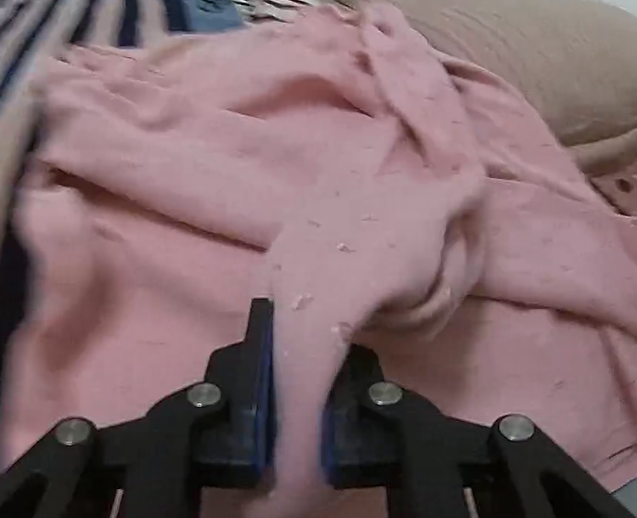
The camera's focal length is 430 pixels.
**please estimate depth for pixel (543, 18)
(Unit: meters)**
0.315 m

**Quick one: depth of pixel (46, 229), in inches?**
7.3 in

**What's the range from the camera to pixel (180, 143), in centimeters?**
24.1 cm

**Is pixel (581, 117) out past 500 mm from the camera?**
No

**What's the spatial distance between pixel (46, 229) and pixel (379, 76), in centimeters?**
23.5 cm

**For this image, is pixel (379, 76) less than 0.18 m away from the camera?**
No

